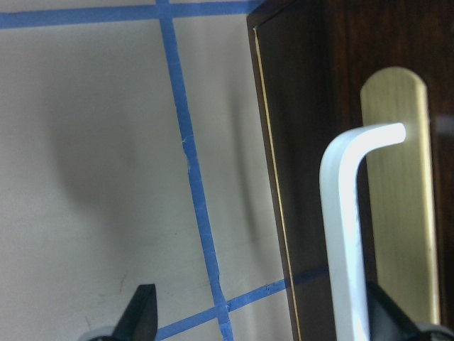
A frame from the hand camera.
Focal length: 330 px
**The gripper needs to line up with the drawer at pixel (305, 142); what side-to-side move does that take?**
3.8 centimetres right.

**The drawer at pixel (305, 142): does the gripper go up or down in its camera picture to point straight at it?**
Up.

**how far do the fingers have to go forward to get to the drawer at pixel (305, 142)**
6.9 centimetres.

